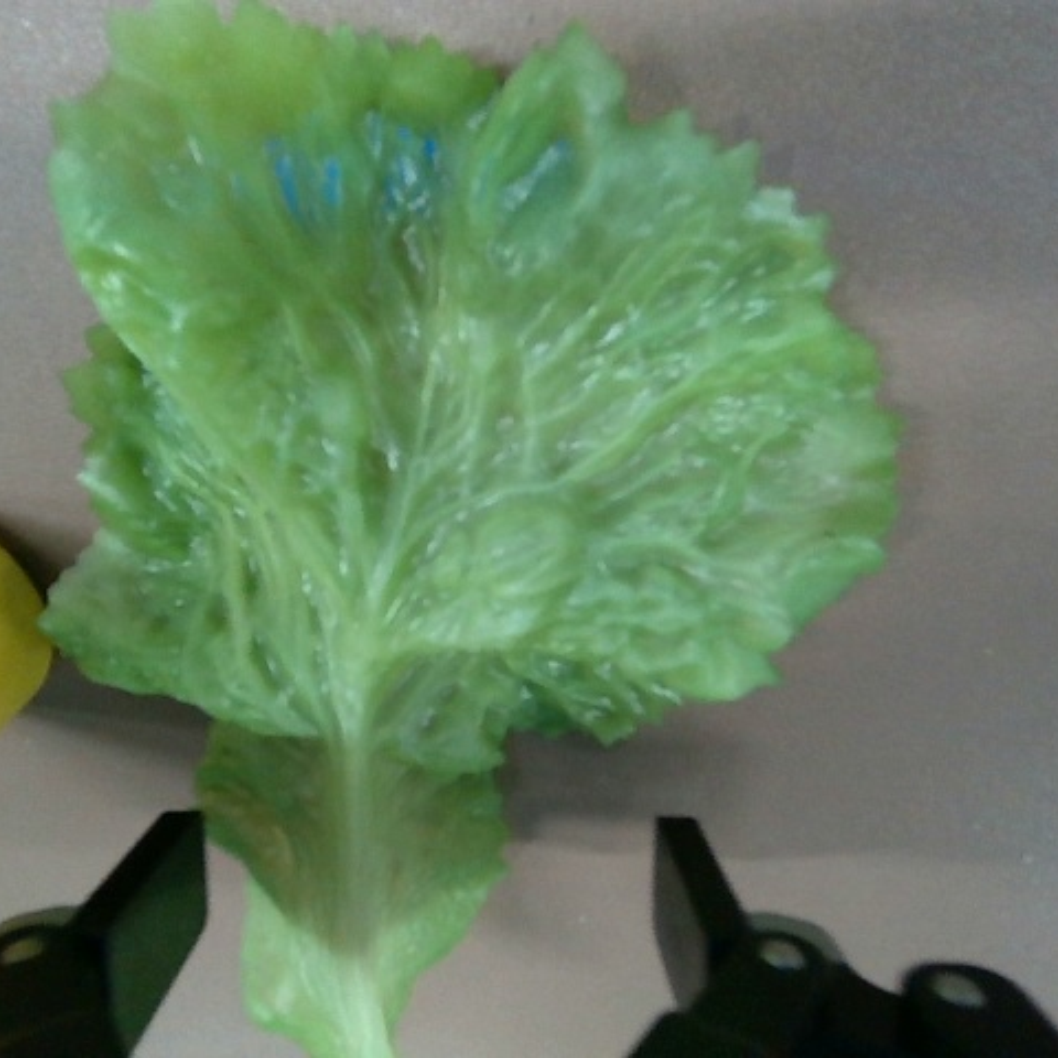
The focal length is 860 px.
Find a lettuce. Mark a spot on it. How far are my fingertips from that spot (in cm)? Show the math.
Where the fingertips would meet: pixel (436, 843), depth ~ 16.4 cm
Lettuce: pixel (474, 395), depth ~ 11.0 cm
Ahead = object depth - fingertip depth = 11.0 - 16.4 = -5.4 cm
Right of the fingertips ~ 0.9 cm
Down from the fingertips ~ -7.7 cm
Straight-line distance = sqrt(ahead**2 + right**2 + down**2) = sqrt((-5.4)**2 + 0.9**2 + (-7.7)**2) = 9.4 cm
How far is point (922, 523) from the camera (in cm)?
12.5
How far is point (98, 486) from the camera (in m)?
0.138
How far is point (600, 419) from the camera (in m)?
0.112
